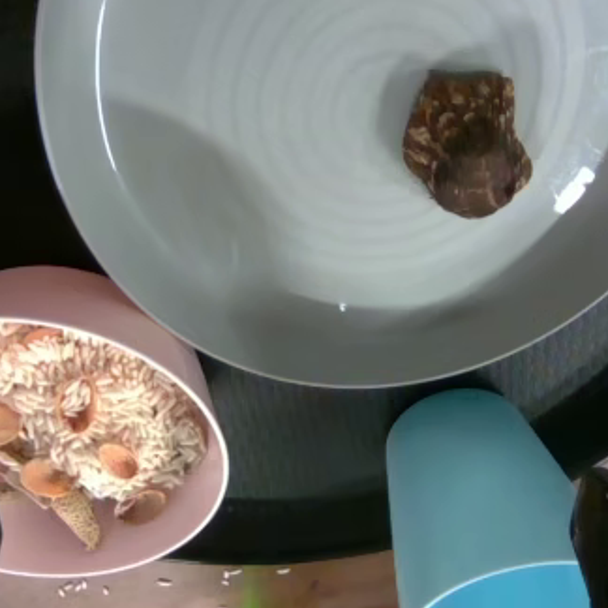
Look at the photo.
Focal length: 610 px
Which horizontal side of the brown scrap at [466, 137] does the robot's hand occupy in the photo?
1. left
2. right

1

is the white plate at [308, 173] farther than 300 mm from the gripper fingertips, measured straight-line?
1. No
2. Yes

1

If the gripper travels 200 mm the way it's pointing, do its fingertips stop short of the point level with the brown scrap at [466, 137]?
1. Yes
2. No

2

